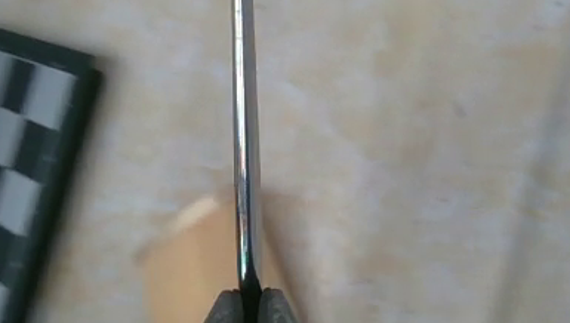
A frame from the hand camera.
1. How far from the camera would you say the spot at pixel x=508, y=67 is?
273 mm
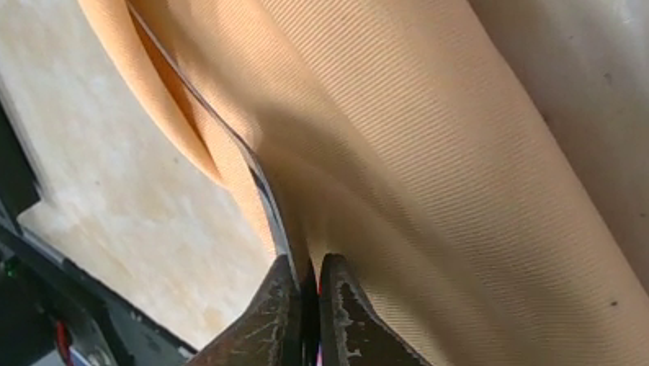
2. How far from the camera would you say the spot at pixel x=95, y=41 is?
216 mm
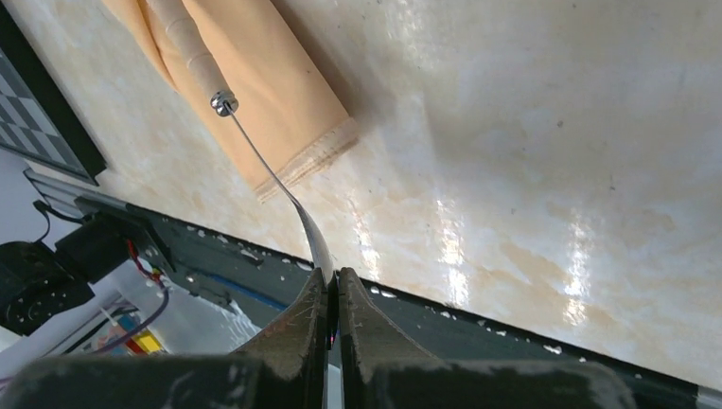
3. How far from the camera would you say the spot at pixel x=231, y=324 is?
452 mm
